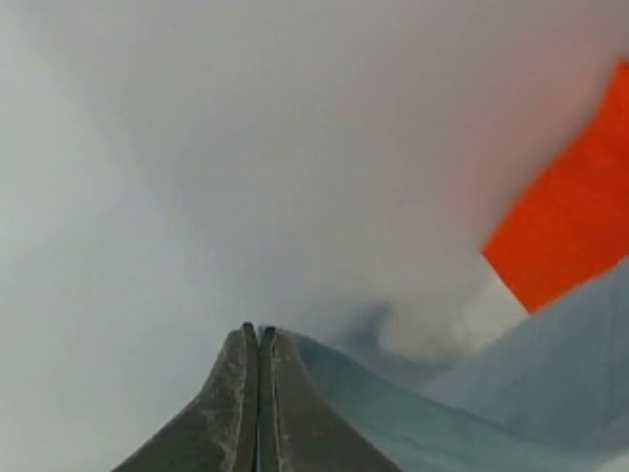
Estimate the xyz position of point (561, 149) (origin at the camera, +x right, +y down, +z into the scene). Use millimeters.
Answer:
(229, -81, 709)

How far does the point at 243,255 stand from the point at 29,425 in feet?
0.956

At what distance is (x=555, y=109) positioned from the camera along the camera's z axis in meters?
0.677

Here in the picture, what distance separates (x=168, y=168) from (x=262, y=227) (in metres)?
0.107

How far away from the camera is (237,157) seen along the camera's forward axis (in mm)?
618

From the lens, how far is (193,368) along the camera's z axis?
75.6 centimetres

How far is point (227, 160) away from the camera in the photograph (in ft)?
2.027

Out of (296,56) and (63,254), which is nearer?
(296,56)

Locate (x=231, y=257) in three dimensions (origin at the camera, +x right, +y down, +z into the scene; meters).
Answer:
(-0.077, 0.020, 0.682)

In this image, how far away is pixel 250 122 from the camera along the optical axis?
23.71 inches

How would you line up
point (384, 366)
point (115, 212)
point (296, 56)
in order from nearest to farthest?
point (296, 56) < point (115, 212) < point (384, 366)

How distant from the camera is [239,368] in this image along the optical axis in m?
0.119

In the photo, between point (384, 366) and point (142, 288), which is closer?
point (142, 288)

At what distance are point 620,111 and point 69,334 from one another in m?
0.526

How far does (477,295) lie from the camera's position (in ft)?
2.622

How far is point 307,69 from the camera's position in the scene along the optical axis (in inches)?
23.13

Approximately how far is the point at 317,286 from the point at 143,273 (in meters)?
0.171

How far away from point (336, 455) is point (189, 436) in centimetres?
1.8

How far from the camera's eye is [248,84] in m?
0.582

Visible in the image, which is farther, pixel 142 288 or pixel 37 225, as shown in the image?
pixel 142 288

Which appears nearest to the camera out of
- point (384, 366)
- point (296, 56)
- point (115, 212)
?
point (296, 56)

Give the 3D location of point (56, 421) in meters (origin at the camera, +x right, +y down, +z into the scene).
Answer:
(-0.266, 0.191, 0.749)

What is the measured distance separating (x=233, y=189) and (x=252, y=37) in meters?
0.137
